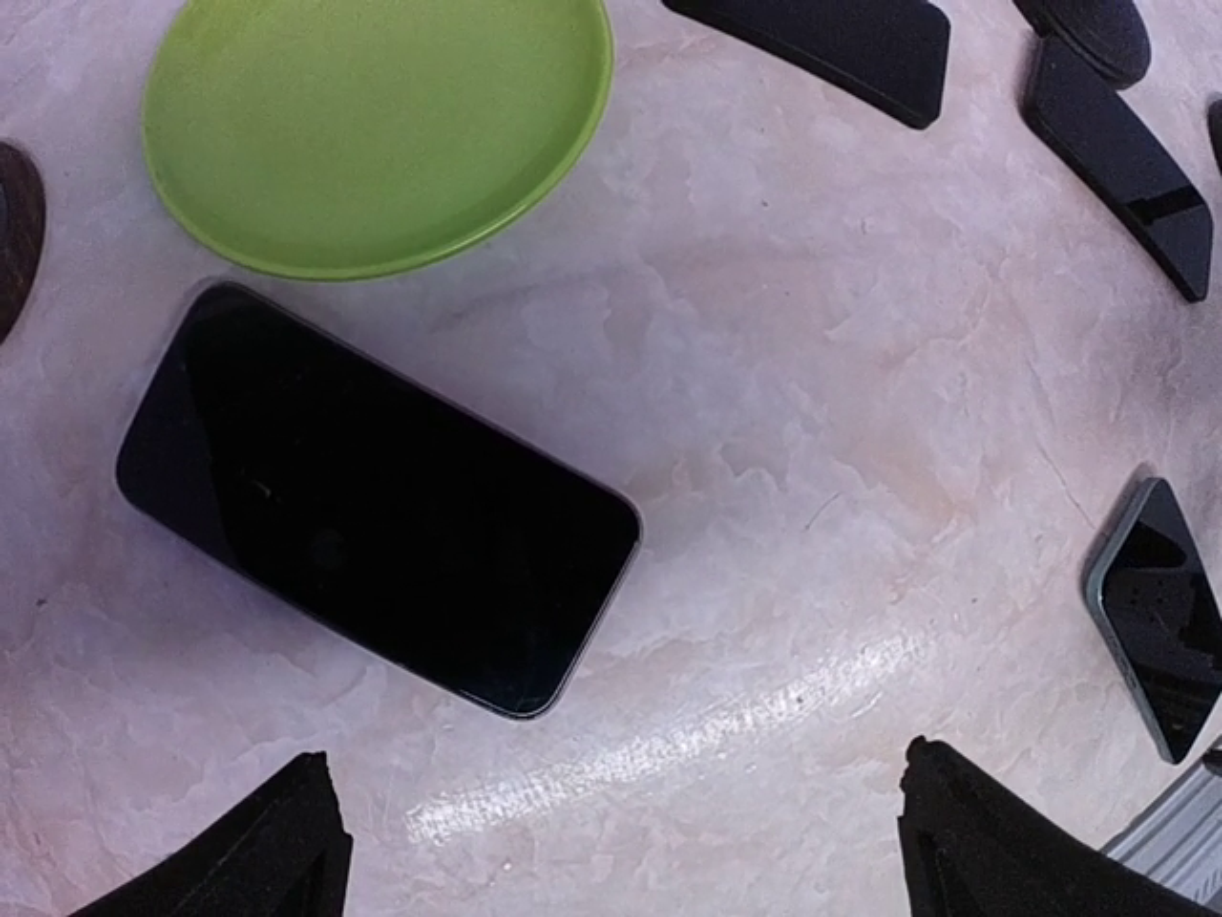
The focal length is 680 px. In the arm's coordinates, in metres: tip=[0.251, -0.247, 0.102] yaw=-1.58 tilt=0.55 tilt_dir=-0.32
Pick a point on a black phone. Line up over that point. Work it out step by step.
Black phone: pixel (1075, 113)
Spot straight below the gripper: (561, 666)
Gap right in the image ~ 0.235 m
Gap up in the image ~ 0.214 m
Image right, in the arm's axes = (cos(yaw), sin(yaw)) = (cos(-1.58), sin(-1.58)) = (-0.009, -1.000)
Image up, in the arm's axes = (-sin(yaw), cos(yaw)) = (1.000, -0.009)
Move = gap right * image right + gap up * image up = 0.235 * (-0.009, -1.000) + 0.214 * (1.000, -0.009) = (0.212, -0.237) m
New position = tip + move = (0.251, -0.247) + (0.212, -0.237) = (0.463, -0.484) m
Distance to move = sqrt(0.212**2 + (-0.237)**2) = 0.318 m
Lined up before the move (within 0.02 m)? 0.318 >= 0.02, so no
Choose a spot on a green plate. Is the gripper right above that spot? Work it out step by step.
Green plate: pixel (333, 138)
Spot straight below the gripper: (561, 666)
Gap right in the image ~ -0.068 m
Gap up in the image ~ 0.155 m
Image right, in the arm's axes = (cos(yaw), sin(yaw)) = (cos(-1.58), sin(-1.58)) = (-0.009, -1.000)
Image up, in the arm's axes = (-sin(yaw), cos(yaw)) = (1.000, -0.009)
Move = gap right * image right + gap up * image up = -0.068 * (-0.009, -1.000) + 0.155 * (1.000, -0.009) = (0.156, 0.067) m
New position = tip + move = (0.251, -0.247) + (0.156, 0.067) = (0.407, -0.180) m
Distance to move = sqrt(0.156**2 + 0.067**2) = 0.170 m
Lined up (within 0.02 m)? 0.170 >= 0.02, so no
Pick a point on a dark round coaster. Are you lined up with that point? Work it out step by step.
Dark round coaster: pixel (1104, 29)
Spot straight below the gripper: (561, 666)
Gap right in the image ~ 0.279 m
Gap up in the image ~ 0.279 m
Image right, in the arm's axes = (cos(yaw), sin(yaw)) = (cos(-1.58), sin(-1.58)) = (-0.009, -1.000)
Image up, in the arm's axes = (-sin(yaw), cos(yaw)) = (1.000, -0.009)
Move = gap right * image right + gap up * image up = 0.279 * (-0.009, -1.000) + 0.279 * (1.000, -0.009) = (0.276, -0.282) m
New position = tip + move = (0.251, -0.247) + (0.276, -0.282) = (0.527, -0.529) m
Distance to move = sqrt(0.276**2 + (-0.282)**2) = 0.395 m
Lined up (within 0.02 m)? 0.395 >= 0.02, so no
